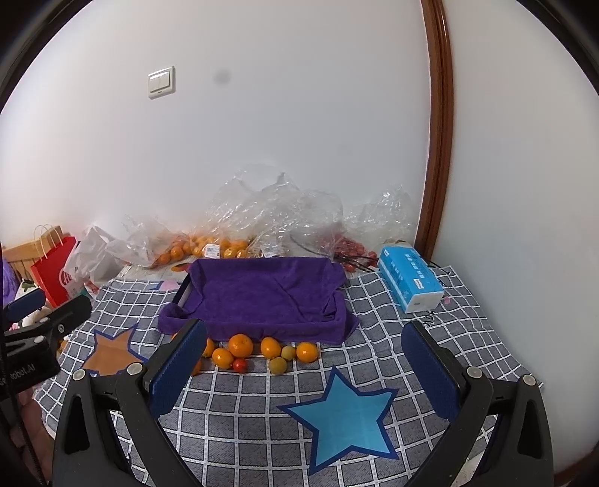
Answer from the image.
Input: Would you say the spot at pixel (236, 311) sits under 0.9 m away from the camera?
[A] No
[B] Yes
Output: B
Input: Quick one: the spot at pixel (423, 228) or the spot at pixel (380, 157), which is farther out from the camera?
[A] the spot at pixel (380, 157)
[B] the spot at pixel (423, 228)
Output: B
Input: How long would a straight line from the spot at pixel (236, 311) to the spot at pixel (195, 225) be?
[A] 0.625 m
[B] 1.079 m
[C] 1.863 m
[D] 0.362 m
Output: D
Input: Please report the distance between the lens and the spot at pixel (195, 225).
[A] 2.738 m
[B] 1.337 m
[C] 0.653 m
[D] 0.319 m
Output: C
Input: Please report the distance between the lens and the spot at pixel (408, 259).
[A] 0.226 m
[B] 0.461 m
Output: B
